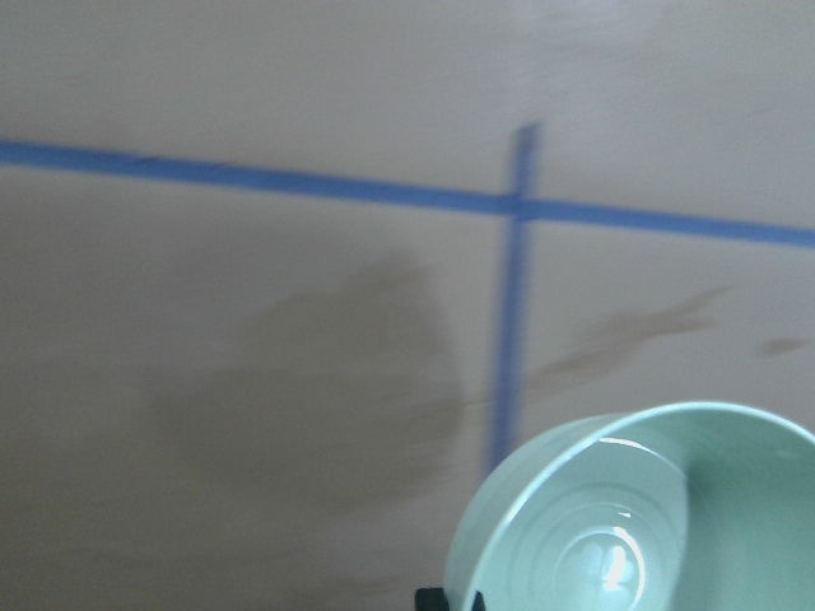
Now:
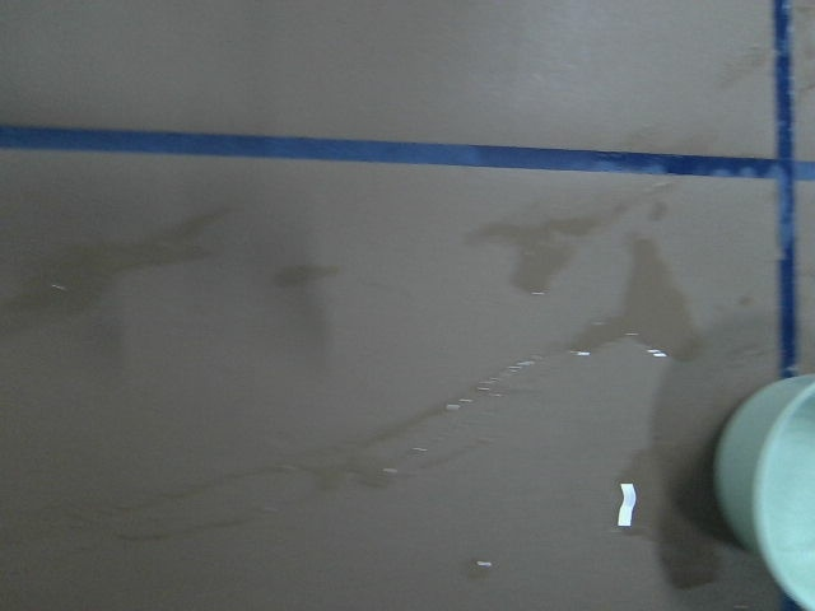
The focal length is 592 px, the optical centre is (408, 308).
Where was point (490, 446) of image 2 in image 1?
out of view
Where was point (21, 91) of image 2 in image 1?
[579, 152]
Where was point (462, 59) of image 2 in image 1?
out of view
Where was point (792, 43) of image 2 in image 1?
out of view
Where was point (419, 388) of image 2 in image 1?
out of view
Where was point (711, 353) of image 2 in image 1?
out of view
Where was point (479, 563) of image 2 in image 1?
out of view
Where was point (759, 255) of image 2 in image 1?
out of view
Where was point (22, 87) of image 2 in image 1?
[580, 148]
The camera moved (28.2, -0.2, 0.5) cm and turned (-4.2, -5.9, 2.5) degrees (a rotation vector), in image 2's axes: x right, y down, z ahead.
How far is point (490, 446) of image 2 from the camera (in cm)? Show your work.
Match in image 1: out of view, so can't triangulate
Depth by eye ≈ 29.3 cm
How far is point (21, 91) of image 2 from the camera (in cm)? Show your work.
Match in image 1: (579, 152)
Lens distortion: small
Corrected for the turn = (579, 152) rotated by (4.2, 5.9, -2.5) degrees = (644, 89)
Shift in x = 644 − 21 = 623 px
Pixels from centre = 644 − 408 = 236 px
Depth = (focal length × move right − pixels from centre × move ahead) / shift = (592 × 28.2 − 236 × 0.5) / 623 = (16694.4 − 118) / 623 = 16576.4 / 623 = 26.6 cm
